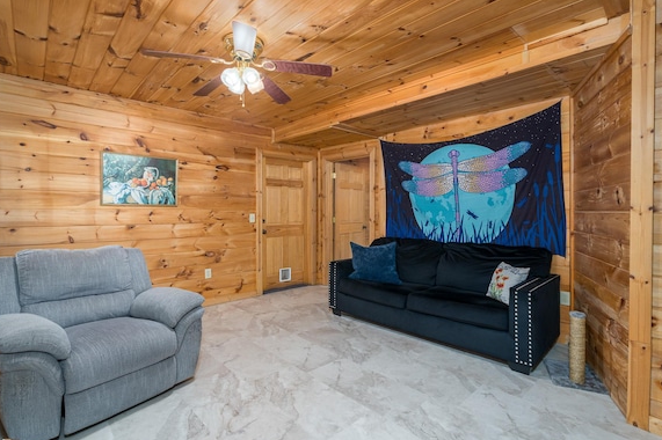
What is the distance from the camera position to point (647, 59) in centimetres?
180

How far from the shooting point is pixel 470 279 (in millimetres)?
3209

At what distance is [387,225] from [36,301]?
3473mm

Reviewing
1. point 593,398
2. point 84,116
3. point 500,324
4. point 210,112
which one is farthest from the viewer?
point 210,112

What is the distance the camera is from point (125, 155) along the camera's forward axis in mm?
3427

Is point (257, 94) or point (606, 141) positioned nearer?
point (606, 141)

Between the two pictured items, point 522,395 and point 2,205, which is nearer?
point 522,395

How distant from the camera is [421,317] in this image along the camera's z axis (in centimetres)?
302

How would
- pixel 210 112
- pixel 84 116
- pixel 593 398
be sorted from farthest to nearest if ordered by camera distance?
pixel 210 112, pixel 84 116, pixel 593 398

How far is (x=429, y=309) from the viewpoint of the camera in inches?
116

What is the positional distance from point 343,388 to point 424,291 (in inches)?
51.7

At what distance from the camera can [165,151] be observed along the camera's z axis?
3712mm

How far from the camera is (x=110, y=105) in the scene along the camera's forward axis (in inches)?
131

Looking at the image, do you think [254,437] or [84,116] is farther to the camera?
[84,116]

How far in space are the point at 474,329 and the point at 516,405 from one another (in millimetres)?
681

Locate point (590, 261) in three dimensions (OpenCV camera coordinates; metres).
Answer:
(1.95, 0.31, 2.59)

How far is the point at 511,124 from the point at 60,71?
412cm

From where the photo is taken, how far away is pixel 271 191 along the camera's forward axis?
15.8ft

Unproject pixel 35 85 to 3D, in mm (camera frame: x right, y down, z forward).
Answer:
(-2732, -1248, 2919)

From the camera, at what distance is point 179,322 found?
2127 mm

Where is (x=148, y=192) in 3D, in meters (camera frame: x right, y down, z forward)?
(-2.03, -0.31, 3.59)

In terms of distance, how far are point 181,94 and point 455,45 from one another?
259 centimetres

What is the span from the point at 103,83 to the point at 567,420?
4.38 meters
